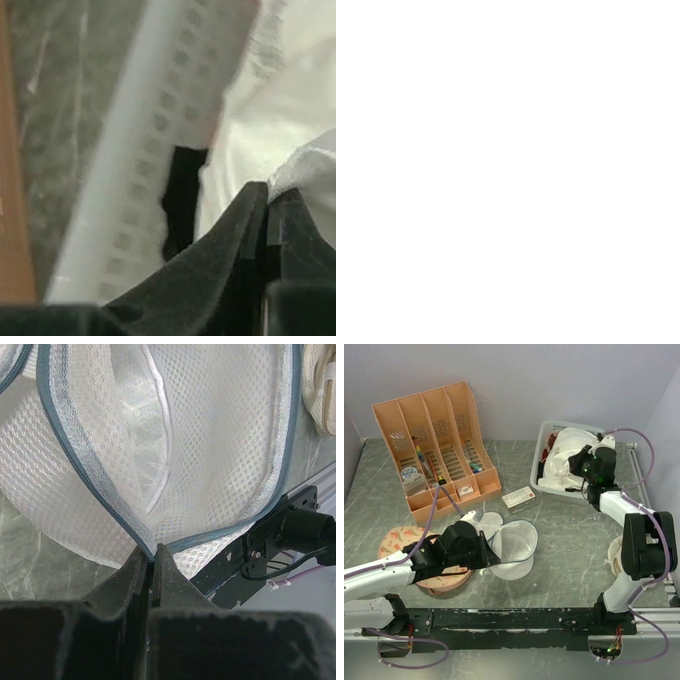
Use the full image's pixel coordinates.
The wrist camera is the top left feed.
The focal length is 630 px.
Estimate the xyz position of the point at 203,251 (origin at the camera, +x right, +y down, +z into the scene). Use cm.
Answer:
(0.6, 1.3, 10.1)

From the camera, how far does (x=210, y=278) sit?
0.294 ft

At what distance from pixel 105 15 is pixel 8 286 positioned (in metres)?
0.199

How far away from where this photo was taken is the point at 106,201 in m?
0.266

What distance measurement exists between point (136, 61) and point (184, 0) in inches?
1.40

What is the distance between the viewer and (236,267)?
93 millimetres

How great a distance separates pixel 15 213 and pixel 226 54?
0.687ft

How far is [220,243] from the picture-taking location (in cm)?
10.3

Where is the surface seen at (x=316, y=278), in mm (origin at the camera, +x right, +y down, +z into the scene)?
(21, 15, 86)

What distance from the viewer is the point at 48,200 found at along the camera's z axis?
43.9 centimetres

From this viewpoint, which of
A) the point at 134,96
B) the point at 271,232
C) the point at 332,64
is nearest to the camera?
the point at 271,232

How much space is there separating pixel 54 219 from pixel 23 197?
0.112 feet

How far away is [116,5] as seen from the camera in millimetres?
465

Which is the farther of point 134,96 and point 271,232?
point 134,96

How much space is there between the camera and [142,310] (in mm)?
79

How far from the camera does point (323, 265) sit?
91mm

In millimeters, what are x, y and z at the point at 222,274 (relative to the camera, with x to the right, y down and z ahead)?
(8, 15, 91)

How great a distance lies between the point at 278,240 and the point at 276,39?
12.2 cm

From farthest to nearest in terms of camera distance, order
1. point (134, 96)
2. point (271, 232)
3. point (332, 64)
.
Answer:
point (134, 96) → point (332, 64) → point (271, 232)

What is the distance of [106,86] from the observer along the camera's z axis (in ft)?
1.455

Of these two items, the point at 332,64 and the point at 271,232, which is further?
the point at 332,64

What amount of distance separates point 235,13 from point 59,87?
0.210 m
